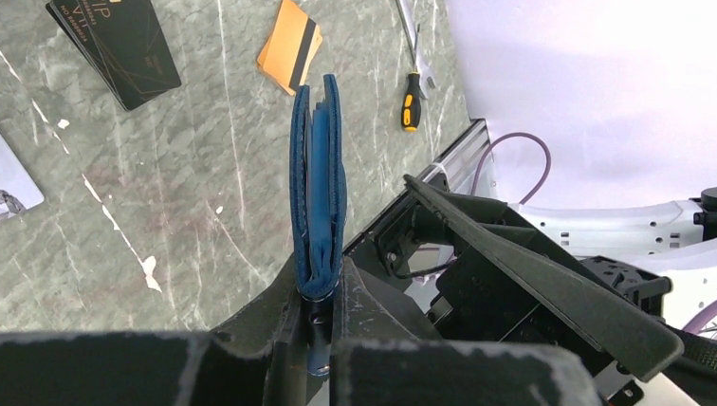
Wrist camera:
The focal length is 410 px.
Compute the depth difference, pixel 244,106 minus pixel 683,357. (Unit: millimeters) Roughly is fine. 186
Okay, how far behind pixel 444,321 does pixel 12,72 sit in millimeters? Roughly is fine. 37
Depth estimate for pixel 598,304, please. (Unit: millimeters) Roughly is fine. 165
How much distance separates the camera from pixel 602,42 in millimeters? Roughly is fine. 616
Range to pixel 350,156 in millimeters? Roughly is fine. 522
